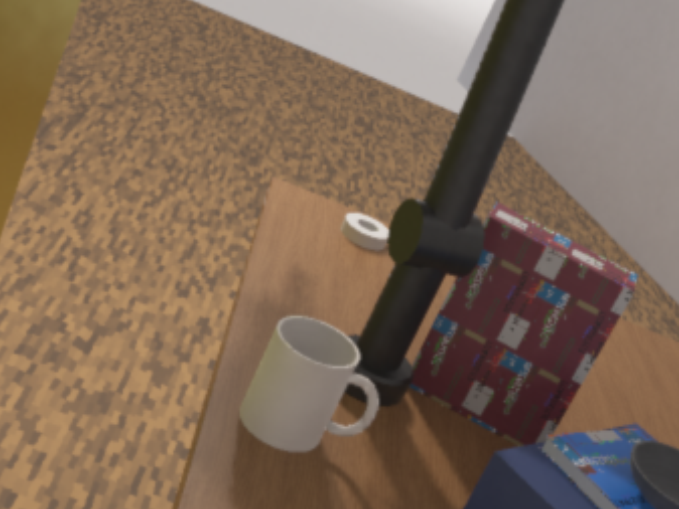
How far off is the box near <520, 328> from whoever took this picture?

4.1 feet.

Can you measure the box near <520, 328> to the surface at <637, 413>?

1.1 feet.

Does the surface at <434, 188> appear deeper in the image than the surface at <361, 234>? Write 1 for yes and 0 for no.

0

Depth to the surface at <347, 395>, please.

4.1 feet.

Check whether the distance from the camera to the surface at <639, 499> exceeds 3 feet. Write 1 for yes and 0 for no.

1

